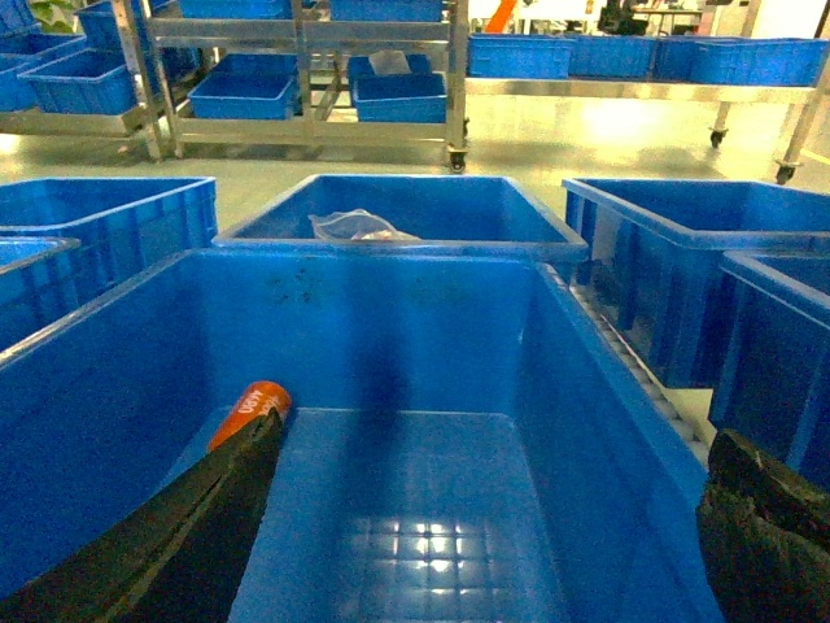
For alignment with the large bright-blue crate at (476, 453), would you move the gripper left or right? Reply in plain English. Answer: To grasp the large bright-blue crate at (476, 453), the jaws have to slide right.
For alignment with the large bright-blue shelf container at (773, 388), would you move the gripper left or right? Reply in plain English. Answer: To grasp the large bright-blue shelf container at (773, 388), the jaws have to slide right.
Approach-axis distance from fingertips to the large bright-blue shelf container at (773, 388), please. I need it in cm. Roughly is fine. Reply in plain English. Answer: To be level with the large bright-blue shelf container at (773, 388), the gripper must still advance 26 centimeters.
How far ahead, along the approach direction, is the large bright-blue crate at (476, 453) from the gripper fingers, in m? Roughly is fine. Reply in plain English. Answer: Along the gripper's pointing direction, the large bright-blue crate at (476, 453) lies ahead of the fingertips by 0.26 meters.
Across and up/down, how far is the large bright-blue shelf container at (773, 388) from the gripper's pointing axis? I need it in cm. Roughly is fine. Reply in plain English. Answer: To center the large bright-blue shelf container at (773, 388) on the tool axis, the gripper moves 27 centimeters to the right and 19 centimeters down.
